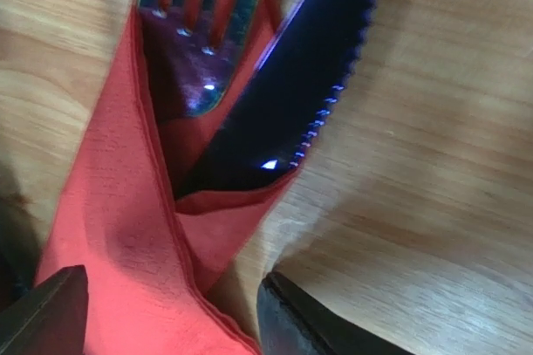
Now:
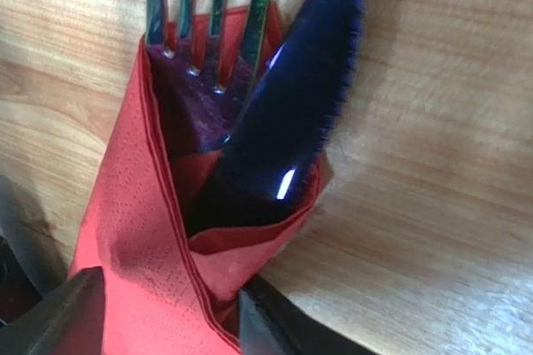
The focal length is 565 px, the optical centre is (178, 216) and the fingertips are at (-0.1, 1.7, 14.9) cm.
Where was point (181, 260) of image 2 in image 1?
[165, 224]
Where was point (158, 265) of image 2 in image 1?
[140, 231]
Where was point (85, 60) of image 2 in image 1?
[70, 22]
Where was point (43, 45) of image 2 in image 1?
[27, 7]
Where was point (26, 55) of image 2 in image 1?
[9, 17]
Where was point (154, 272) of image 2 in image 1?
[136, 239]
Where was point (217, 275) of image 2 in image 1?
[202, 237]
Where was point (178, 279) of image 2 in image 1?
[160, 245]
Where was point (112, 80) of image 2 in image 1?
[97, 43]
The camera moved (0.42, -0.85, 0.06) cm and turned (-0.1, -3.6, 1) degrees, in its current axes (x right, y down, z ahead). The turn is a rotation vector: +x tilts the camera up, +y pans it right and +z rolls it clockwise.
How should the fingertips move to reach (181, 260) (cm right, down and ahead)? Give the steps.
Match in image 1: (165, 224)
Lens distortion: small
Corrected for the turn = (165, 224) rotated by (0.1, 3.6, -1) degrees = (201, 223)
Disparity in y = 223 - 260 = -37 px
Pixels from centre = 223 - 216 = 7 px
Depth = (focal length · move down - pixels from centre · move ahead) / disparity = (565 · (-0.85) - 7 · 0.06) / (-37) = (-480.25 - 0.42) / (-37) = -480.67 / (-37) = 13.0 cm
Right of the camera = (x - centre x) · depth / focal length = (181 - 178) · 13.0 / 565 = 0.1 cm
Down from the camera = (y - centre y) · depth / focal length = (260 - 216) · 13.0 / 565 = 1.0 cm
Offset = (right, down, depth) - fingertips = (0.1, 1.0, 13.0) - (-0.1, 1.7, 14.9) = (0.2, -0.7, -1.9) cm
Would closing now pinch that exact spot? no
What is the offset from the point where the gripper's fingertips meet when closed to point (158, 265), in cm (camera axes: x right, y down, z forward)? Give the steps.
Match in image 1: (140, 231)
Lens distortion: small
Corrected for the turn = (140, 231) rotated by (0.1, 3.6, -1) degrees = (176, 230)
Disparity in y = 230 - 265 = -35 px
Pixels from centre = 230 - 216 = 14 px
Depth = (focal length · move down - pixels from centre · move ahead) / disparity = (565 · (-0.85) - 14 · 0.06) / (-35) = (-480.25 - 0.84) / (-35) = -481.09 / (-35) = 13.7 cm
Right of the camera = (x - centre x) · depth / focal length = (158 - 178) · 13.7 / 565 = -0.5 cm
Down from the camera = (y - centre y) · depth / focal length = (265 - 216) · 13.7 / 565 = 1.2 cm
Offset = (right, down, depth) - fingertips = (-0.5, 1.2, 13.7) - (-0.1, 1.7, 14.9) = (-0.4, -0.5, -1.2) cm
Would closing now pinch that exact spot? maybe
